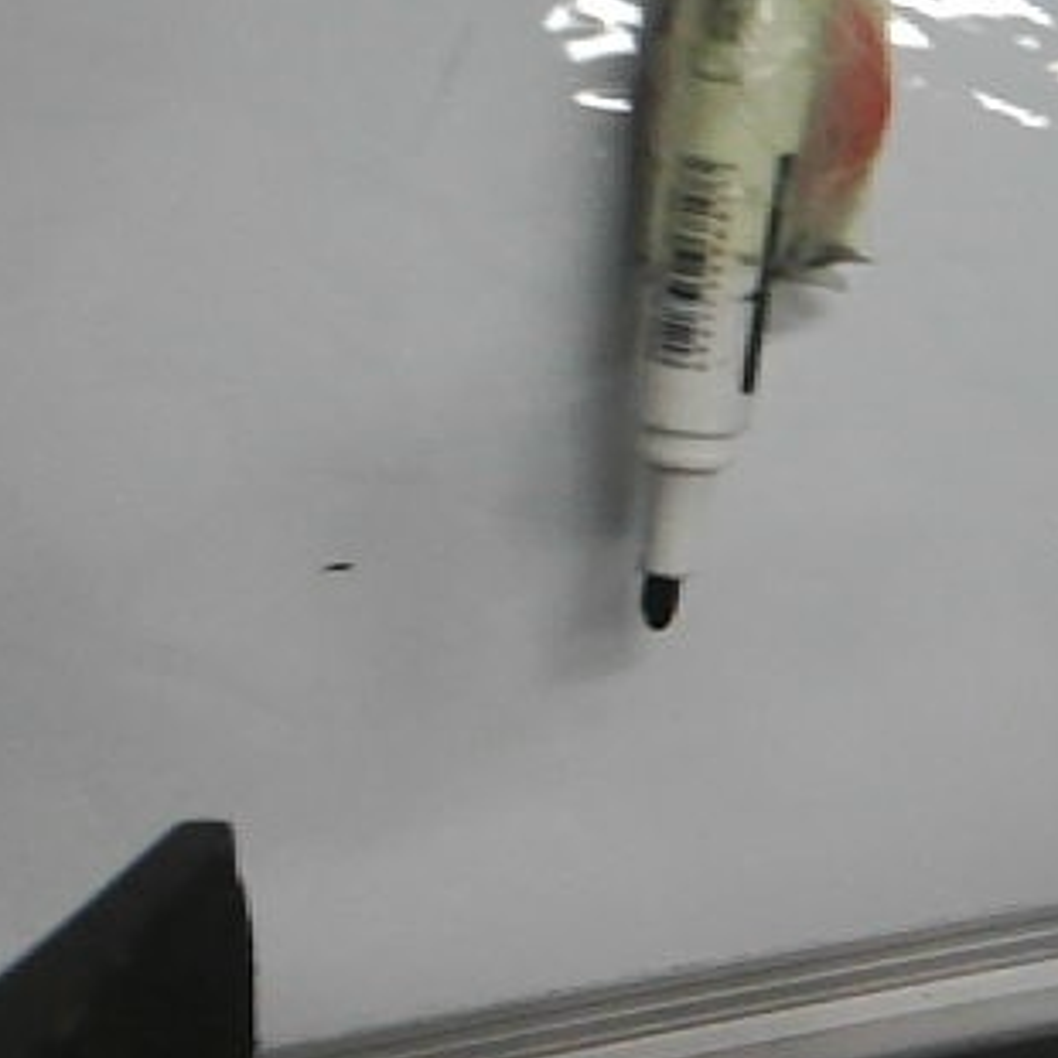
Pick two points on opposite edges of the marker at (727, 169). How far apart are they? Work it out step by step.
True size ≈ 1.7 cm
Endpoints: (648, 158), (797, 179)
Apparent size = √((797 − 648)² + (179 − 158)²) = 150 px
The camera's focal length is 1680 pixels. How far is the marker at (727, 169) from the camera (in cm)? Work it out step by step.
Distance from the camera = focal length × true size ÷ apparent size = 1680 × 1.7 ÷ 150 = 19.0 cm
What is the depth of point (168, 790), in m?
0.218
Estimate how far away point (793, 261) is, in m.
0.195
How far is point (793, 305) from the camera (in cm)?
21.3
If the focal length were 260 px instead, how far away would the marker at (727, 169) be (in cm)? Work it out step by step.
Distance from the camera = focal length × true size ÷ apparent size = 260 × 1.7 ÷ 150 = 2.9 cm
